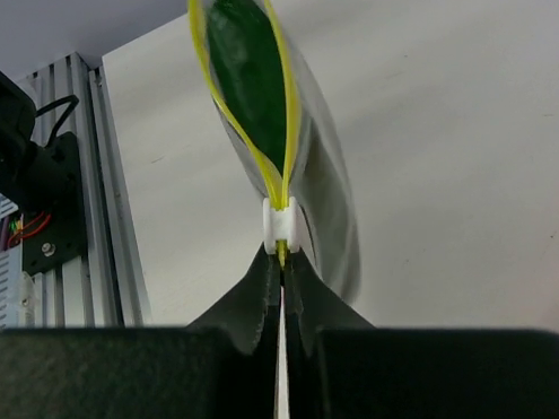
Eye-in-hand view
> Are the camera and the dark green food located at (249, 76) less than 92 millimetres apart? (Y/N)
N
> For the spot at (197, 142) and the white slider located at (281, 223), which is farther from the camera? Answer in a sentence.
In terms of distance to the camera, between the spot at (197, 142) and the white slider located at (281, 223) the larger belongs to the spot at (197, 142).
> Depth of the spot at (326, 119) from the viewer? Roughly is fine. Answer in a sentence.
The camera's distance to the spot at (326, 119) comes out to 453 millimetres.
